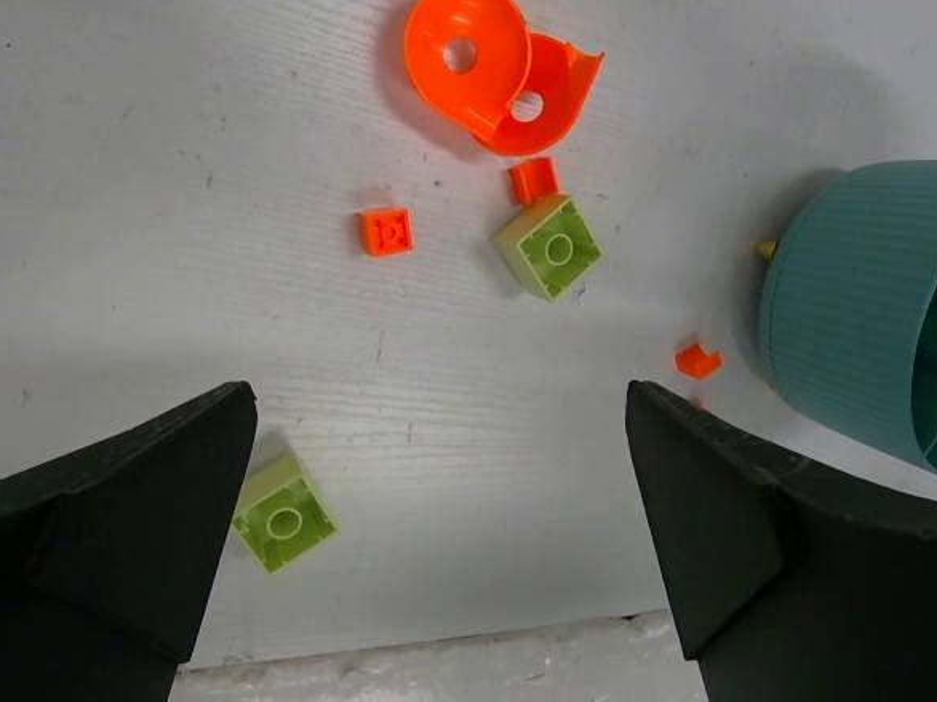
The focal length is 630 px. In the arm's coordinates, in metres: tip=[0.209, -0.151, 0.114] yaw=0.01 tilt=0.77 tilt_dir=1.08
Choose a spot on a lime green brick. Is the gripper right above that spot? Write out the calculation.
Lime green brick: pixel (549, 247)
Spot straight below the gripper: (329, 313)
Gap right in the picture ≈ 0.085 m
Gap up in the picture ≈ 0.023 m
Picture right, in the arm's axes = (cos(yaw), sin(yaw)) = (cos(0.01), sin(0.01)) = (1.000, 0.010)
Picture up, in the arm's axes = (-sin(yaw), cos(yaw)) = (-0.010, 1.000)
Move = gap right · picture right + gap up · picture up = 0.085 · (1.000, 0.010) + 0.023 · (-0.010, 1.000) = (0.085, 0.024) m
New position = tip + move = (0.209, -0.151) + (0.085, 0.024) = (0.294, -0.127) m
Length of the move = √(0.085² + 0.024²) = 0.088 m
Lined up (within 0.02 m)? 0.088 ≥ 0.02, so no
